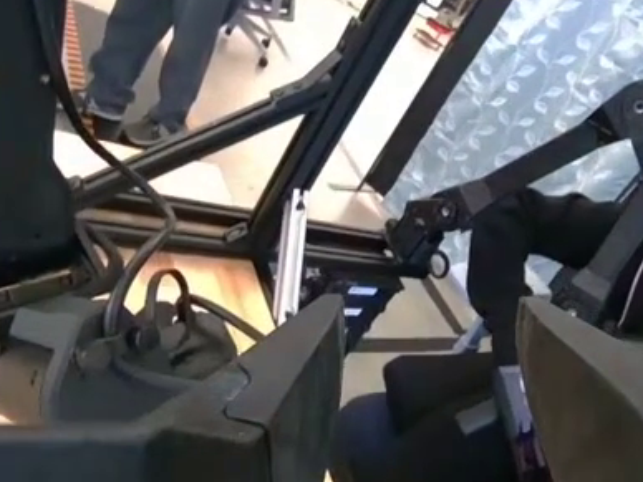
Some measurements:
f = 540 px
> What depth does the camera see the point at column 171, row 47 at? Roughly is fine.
207cm
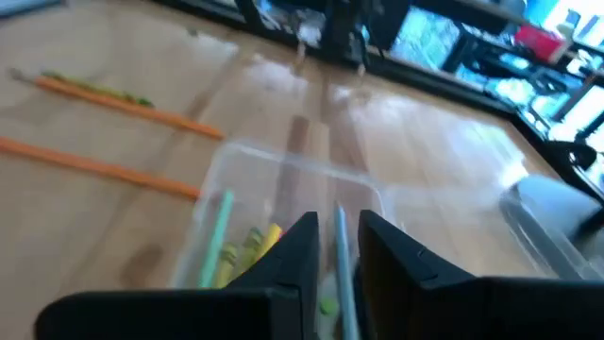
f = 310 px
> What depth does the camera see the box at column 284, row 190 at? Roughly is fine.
25cm
